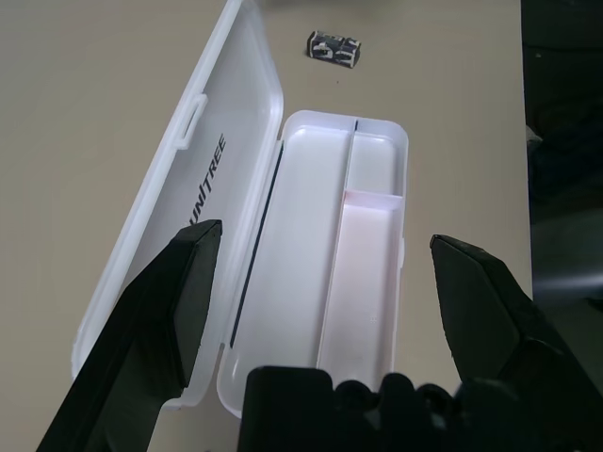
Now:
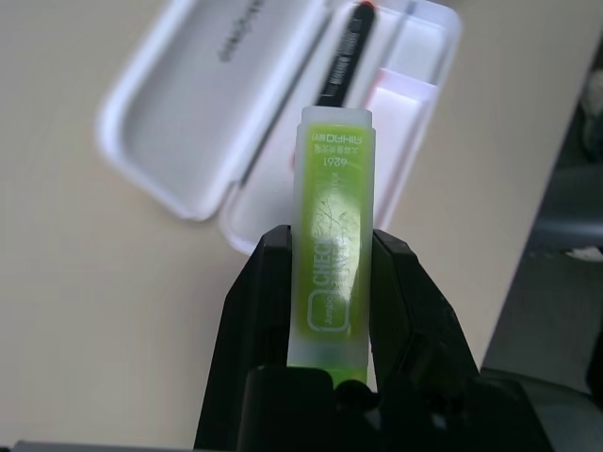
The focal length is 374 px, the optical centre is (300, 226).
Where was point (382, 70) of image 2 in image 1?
[346, 190]
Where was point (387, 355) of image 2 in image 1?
on the gripper
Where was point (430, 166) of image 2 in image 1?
[417, 275]
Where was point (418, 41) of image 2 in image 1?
[371, 155]
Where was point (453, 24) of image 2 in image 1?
[399, 135]
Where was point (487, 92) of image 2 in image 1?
[448, 190]
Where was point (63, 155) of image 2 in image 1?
[20, 350]
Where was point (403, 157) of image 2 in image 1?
[390, 272]
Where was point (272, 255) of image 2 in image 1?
on the gripper
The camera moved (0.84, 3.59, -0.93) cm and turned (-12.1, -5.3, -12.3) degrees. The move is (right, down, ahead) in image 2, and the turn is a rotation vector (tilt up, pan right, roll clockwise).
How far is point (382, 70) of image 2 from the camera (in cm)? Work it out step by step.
In image 1: (346, 190)
Lens distortion: small
With the camera's turn undone = (346, 190) rotated by (12.1, 5.3, 12.3) degrees = (400, 122)
Parallax in y = 122 - 70 = 52 px
Pixels from centre = 122 - 226 = -104 px
Depth = (focal length · move down - pixels from centre · move ahead) / parallax = (374 · 3.59 - (-104) · (-0.93)) / 52 = (1342.66 - 96.72) / 52 = 1245.94 / 52 = 24.0 cm
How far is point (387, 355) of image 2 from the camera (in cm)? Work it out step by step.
In image 1: it moves with the camera, so can't triangulate
Depth ≈ 9.0 cm
